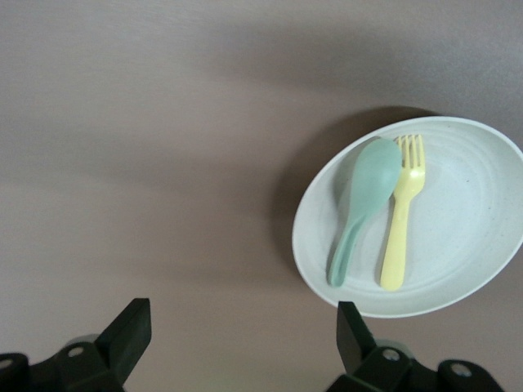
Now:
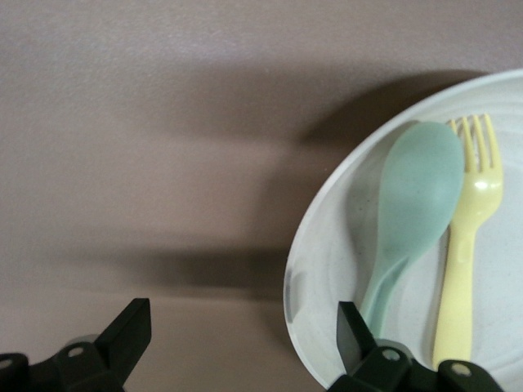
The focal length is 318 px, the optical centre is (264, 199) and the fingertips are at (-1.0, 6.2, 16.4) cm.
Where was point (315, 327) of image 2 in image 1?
[309, 254]
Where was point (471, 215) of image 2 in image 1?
[408, 191]
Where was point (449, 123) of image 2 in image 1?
[396, 139]
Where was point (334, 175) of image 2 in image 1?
[329, 164]
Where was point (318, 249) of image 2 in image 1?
[315, 206]
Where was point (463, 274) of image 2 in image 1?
[401, 228]
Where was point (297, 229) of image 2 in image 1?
[303, 194]
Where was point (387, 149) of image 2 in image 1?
[360, 151]
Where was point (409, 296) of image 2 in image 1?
[368, 239]
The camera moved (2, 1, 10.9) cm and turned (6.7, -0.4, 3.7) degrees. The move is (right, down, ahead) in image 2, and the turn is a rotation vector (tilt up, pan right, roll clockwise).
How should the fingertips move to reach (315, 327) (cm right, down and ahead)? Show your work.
Same point in image 1: (309, 254)
Lens distortion: small
With the camera's turn undone = (309, 254) rotated by (-6.7, 0.4, -3.7) degrees = (317, 290)
Disparity in y = 290 - 327 = -37 px
Pixels from centre = 290 - 199 = 91 px
Depth = (focal length * move down - pixels from centre * move ahead) / disparity = (318 * 1 - 91 * 10.9) / (-37) = (318 - 991.9) / (-37) = -673.9 / (-37) = 18.2 cm
Right of the camera = (x - centre x) * depth / focal length = (315 - 264) * 18.2 / 318 = 2.9 cm
Down from the camera = (y - centre y) * depth / focal length = (327 - 199) * 18.2 / 318 = 7.3 cm
Offset = (right, down, depth) - fingertips = (2.9, 7.3, 18.2) - (-1.0, 6.2, 16.4) = (3.9, 1.1, 1.8) cm
If I closed now, would that point be between the fingertips? no
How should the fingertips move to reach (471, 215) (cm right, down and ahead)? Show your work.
Same point in image 1: (408, 191)
Lens distortion: small
With the camera's turn undone = (408, 191) rotated by (-6.7, 0.4, -3.7) degrees = (411, 219)
Disparity in x = 411 - 471 = -60 px
Pixels from centre = 411 - 264 = 147 px
Depth = (focal length * move right - pixels from centre * move ahead) / disparity = (318 * 2 - 147 * 10.9) / (-60) = (636 - 1602.3) / (-60) = -966.3 / (-60) = 16.1 cm
Right of the camera ~ 10.7 cm
Down from the camera ~ 0.8 cm
Offset = (right, down, depth) - fingertips = (10.7, 0.8, 16.1) - (-1.0, 6.2, 16.4) = (11.7, -5.4, -0.3) cm
If I closed now, would that point be between the fingertips? no
